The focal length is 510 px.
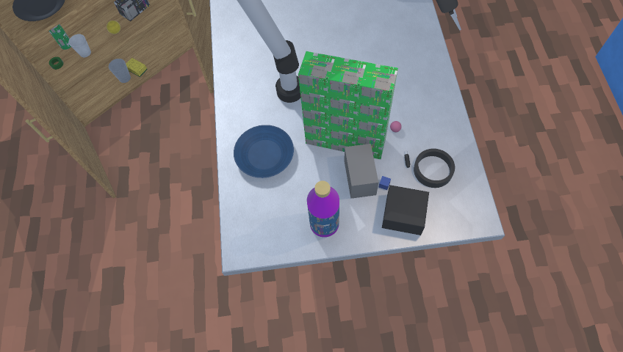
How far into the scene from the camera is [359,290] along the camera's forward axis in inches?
76.94

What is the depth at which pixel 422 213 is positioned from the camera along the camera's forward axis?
3.589 feet

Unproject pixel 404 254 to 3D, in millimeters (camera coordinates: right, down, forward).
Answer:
(368, 313, 2009)

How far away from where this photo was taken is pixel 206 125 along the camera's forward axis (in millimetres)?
2314

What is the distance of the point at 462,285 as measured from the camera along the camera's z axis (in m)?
1.946

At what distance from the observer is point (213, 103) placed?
2366 millimetres

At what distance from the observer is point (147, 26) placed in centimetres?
222.4

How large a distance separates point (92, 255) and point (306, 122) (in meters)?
1.342

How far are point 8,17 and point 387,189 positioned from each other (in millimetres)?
1635

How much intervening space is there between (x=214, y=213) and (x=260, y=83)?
92.8cm

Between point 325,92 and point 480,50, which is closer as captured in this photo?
point 325,92

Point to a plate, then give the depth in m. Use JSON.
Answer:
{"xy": [263, 151], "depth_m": 1.236}

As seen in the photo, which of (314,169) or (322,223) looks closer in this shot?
(322,223)

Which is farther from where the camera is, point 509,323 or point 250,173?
point 509,323

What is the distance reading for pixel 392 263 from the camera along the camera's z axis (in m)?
1.995

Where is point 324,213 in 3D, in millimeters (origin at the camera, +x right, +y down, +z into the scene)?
(26, 74, 1012)

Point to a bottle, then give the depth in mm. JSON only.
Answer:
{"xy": [323, 210], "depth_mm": 1007}

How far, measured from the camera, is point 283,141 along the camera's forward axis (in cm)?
123.6

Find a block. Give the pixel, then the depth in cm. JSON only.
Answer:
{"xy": [361, 171], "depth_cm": 112.7}

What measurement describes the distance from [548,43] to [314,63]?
73.69 inches
